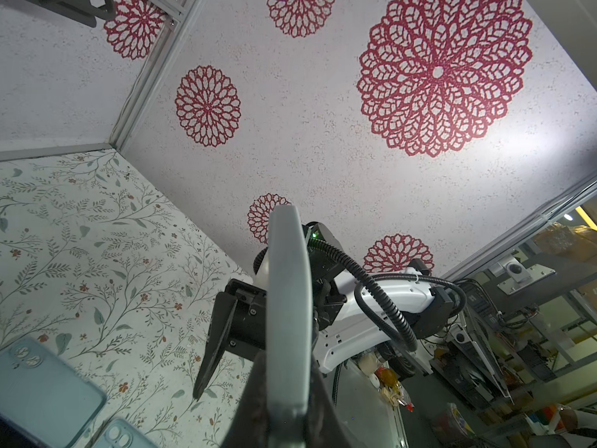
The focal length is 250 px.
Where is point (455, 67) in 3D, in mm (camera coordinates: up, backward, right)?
(363, -633, 386)

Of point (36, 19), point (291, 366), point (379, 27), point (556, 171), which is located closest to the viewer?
point (291, 366)

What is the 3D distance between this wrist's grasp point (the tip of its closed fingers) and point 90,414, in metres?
0.431

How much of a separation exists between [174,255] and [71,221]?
0.716 feet

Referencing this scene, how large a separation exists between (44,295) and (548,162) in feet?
3.709

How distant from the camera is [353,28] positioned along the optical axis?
62.8cm

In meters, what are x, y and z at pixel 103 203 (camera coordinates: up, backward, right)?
(0.047, -0.586, -0.472)

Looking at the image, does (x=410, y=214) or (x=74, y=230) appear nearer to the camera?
(x=74, y=230)

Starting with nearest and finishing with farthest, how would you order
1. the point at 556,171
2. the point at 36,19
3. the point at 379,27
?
the point at 36,19
the point at 379,27
the point at 556,171

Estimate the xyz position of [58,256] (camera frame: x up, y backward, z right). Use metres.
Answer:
(-0.055, -0.442, -0.440)

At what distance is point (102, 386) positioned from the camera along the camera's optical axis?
37.3 centimetres

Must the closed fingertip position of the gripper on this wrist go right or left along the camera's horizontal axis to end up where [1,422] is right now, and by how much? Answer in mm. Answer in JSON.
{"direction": "left", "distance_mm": 346}

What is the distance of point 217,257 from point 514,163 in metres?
0.857

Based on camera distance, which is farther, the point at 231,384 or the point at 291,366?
the point at 231,384

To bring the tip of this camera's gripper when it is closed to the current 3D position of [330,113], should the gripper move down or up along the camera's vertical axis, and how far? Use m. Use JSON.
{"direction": "up", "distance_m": 0.338}

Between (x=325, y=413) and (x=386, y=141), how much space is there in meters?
0.730

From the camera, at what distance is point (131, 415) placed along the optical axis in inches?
14.82

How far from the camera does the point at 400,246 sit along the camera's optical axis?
80.2 cm

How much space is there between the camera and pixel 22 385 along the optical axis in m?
0.314

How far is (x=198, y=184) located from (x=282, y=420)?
32.82 inches

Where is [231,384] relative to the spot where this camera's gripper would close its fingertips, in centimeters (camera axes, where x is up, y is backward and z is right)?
(-26.8, -43.4, -13.9)

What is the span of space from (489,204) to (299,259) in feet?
2.794

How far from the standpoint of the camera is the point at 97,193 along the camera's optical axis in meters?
0.592

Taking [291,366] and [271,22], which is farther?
[271,22]

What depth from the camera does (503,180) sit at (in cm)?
70.6

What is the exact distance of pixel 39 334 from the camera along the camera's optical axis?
1.174 feet

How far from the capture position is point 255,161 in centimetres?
76.7
